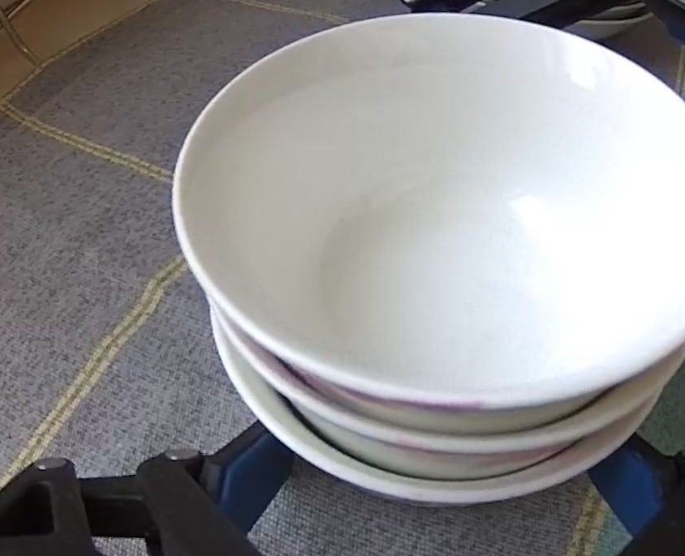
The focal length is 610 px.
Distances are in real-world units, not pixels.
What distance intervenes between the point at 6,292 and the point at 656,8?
0.229 m

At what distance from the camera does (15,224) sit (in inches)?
8.72

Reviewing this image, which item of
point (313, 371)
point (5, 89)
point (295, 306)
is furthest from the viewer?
point (5, 89)

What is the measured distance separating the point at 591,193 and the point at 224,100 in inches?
3.44

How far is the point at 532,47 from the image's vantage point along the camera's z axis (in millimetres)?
136

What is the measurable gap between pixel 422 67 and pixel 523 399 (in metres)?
0.099

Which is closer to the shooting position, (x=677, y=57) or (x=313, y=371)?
(x=313, y=371)

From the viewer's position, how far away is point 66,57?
11.95 inches

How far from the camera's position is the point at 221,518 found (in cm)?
8.1

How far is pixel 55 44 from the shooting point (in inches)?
12.54

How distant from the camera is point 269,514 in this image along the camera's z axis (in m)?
0.154

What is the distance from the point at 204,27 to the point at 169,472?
28.8 cm

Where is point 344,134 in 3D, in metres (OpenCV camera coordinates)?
(0.000, -0.035, 0.147)

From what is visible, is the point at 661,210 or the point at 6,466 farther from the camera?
the point at 6,466

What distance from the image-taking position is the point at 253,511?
0.386ft

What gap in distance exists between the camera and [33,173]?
0.800ft

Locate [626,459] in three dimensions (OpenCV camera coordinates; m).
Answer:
(0.054, 0.036, 0.104)

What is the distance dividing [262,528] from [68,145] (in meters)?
0.193

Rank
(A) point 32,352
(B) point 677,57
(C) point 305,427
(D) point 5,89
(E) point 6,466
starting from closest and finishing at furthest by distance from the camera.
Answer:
1. (C) point 305,427
2. (E) point 6,466
3. (A) point 32,352
4. (D) point 5,89
5. (B) point 677,57

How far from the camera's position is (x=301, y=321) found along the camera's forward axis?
12.8 centimetres

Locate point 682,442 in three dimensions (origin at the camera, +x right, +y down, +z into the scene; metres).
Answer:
(0.103, 0.052, 0.161)

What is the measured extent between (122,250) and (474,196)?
0.427 feet

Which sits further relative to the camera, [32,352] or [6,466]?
[32,352]
